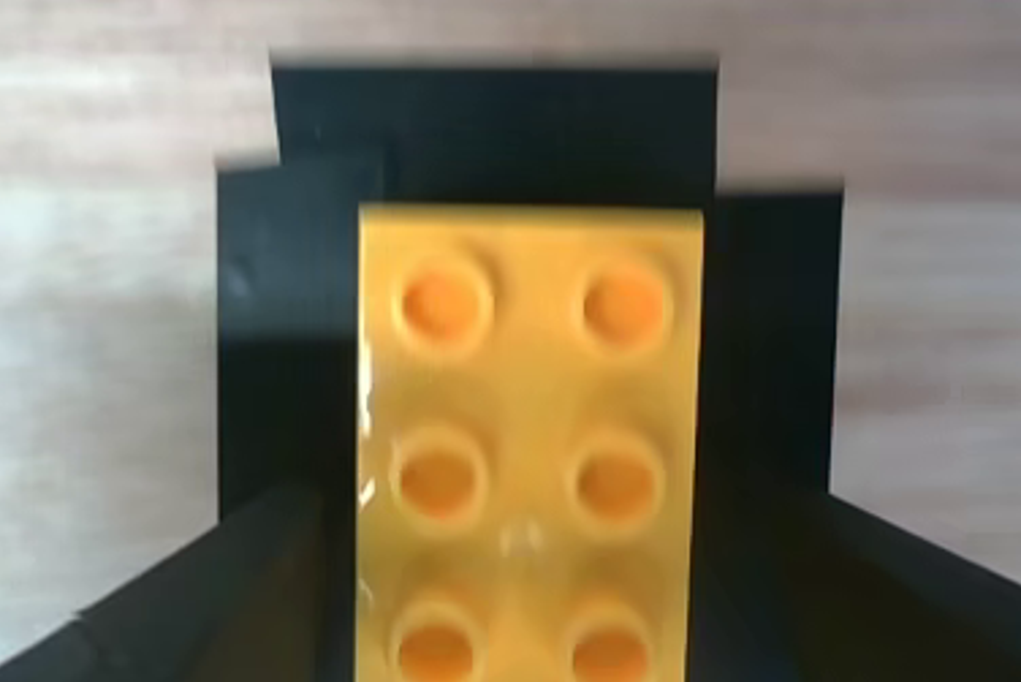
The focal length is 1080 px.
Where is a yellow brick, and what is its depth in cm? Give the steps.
Location: (528, 338)
Opposite edges: (359, 539), (687, 547)
Size in pixels = √((687 − 359)² + (547 − 539)²) = 328 px
Actual size ≈ 3.1 cm
Depth = focal length × actual size ÷ size in pixels = 1080 × 3.1 ÷ 328 = 10.2 cm
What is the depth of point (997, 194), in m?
0.126
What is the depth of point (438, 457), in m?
0.100
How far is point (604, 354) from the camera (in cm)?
10.1
